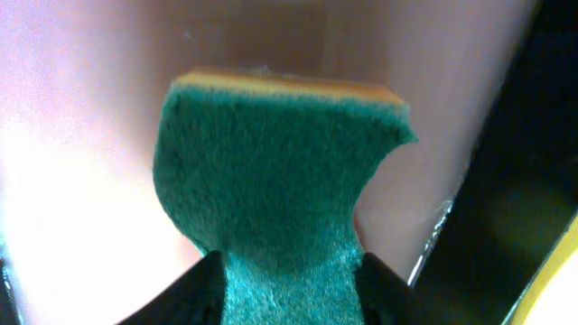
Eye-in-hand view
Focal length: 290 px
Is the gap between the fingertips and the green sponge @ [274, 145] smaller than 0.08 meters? yes
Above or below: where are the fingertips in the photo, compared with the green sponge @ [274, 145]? below
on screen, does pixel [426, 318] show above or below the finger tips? below
